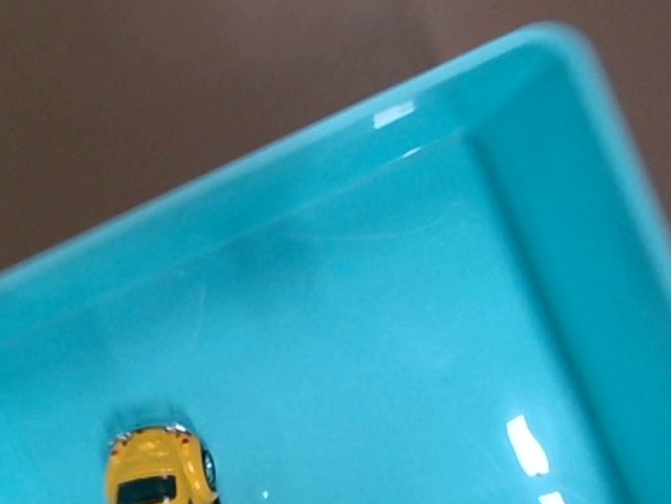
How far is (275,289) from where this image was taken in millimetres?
288

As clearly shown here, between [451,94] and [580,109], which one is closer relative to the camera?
[580,109]

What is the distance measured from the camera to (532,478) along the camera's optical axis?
0.936ft

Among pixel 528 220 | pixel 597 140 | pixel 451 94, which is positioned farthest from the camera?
pixel 528 220

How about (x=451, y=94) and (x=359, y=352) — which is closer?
(x=451, y=94)

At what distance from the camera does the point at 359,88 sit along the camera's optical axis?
287 millimetres

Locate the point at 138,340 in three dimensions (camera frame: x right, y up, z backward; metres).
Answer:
(-0.088, -0.040, -0.288)

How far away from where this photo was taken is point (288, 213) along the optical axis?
28.8cm

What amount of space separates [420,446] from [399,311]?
5.9 cm

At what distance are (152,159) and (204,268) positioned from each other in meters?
0.052

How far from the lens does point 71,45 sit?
0.945 ft

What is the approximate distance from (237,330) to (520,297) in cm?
12.0

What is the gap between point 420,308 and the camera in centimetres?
28.7

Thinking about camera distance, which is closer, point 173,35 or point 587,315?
point 587,315

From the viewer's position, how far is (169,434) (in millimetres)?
278

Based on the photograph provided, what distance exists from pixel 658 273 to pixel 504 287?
8.8 cm

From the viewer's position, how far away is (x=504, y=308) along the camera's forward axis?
0.939 ft

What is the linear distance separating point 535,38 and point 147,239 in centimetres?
15.6

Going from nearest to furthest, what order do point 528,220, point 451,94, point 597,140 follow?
point 597,140, point 451,94, point 528,220

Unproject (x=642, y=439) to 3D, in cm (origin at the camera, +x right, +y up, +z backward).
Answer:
(11.1, -6.9, -25.1)

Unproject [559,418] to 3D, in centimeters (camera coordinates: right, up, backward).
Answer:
(9.3, -7.0, -28.5)

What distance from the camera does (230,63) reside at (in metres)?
0.288
